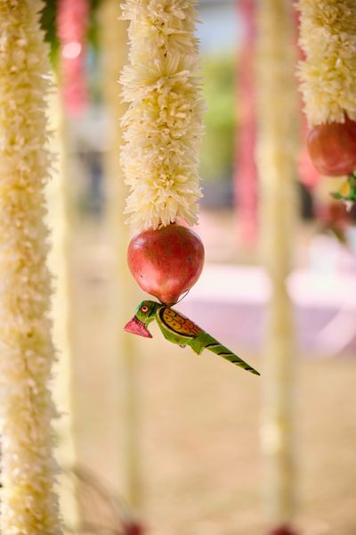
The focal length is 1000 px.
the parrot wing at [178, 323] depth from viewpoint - 967 mm
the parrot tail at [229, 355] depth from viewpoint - 950 mm
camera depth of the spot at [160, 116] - 941 mm
